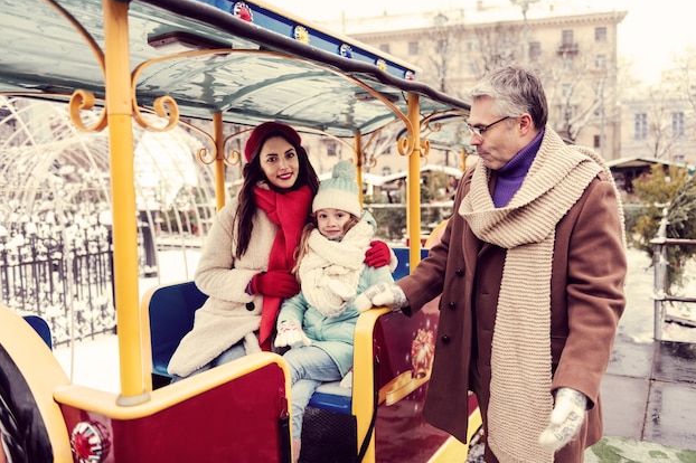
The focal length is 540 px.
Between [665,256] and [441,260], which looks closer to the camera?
[441,260]

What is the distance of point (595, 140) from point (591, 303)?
46.0m

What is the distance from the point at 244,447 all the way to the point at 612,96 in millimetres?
32619

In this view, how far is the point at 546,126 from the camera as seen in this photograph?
7.20 feet

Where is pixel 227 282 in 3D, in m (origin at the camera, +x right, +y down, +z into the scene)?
(-0.69, 0.29, 3.10)

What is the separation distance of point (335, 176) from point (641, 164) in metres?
23.1

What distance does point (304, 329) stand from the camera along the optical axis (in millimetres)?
3150

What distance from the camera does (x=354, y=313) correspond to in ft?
10.3

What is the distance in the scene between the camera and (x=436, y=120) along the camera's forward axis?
15.3 ft

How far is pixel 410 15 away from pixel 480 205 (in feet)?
142

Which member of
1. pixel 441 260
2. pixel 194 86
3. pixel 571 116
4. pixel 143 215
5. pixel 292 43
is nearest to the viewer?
pixel 292 43

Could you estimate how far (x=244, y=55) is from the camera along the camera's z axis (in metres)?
2.64

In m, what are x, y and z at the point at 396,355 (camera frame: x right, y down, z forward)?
(0.27, 0.68, 2.97)

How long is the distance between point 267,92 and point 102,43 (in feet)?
4.25

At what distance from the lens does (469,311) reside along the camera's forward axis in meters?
2.23

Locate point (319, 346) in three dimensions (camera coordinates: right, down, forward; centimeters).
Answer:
(-16, 63, 297)

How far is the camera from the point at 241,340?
3.08 metres

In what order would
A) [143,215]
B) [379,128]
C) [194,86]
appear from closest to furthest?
[194,86], [379,128], [143,215]

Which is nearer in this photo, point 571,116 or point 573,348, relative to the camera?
point 573,348

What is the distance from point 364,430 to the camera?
2.64 metres

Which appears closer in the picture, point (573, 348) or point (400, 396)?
point (573, 348)

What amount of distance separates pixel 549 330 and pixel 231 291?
5.81 feet

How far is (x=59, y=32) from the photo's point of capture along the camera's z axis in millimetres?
2338
